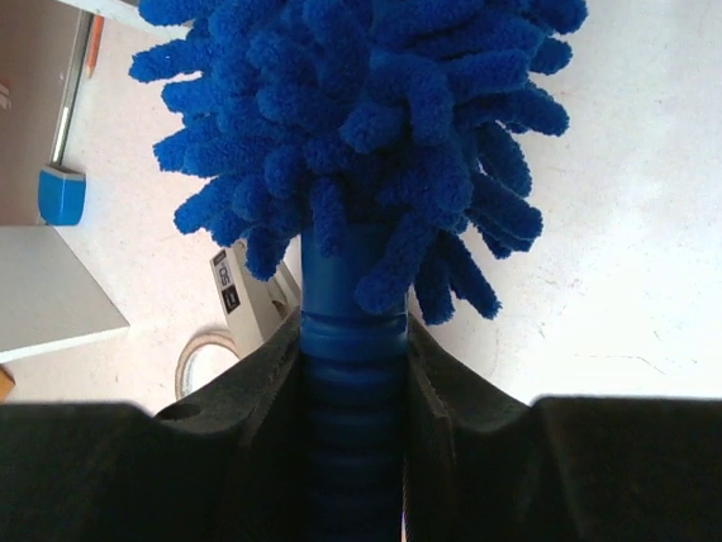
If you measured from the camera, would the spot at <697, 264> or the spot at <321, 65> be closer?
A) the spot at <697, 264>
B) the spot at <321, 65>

B

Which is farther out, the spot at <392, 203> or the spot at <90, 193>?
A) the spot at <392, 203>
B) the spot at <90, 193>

B

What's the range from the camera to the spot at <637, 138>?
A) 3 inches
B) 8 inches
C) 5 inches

B

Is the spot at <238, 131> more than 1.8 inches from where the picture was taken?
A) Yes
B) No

A

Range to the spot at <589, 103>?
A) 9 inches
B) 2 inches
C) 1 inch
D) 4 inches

A

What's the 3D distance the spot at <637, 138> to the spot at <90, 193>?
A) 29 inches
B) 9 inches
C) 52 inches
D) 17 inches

D

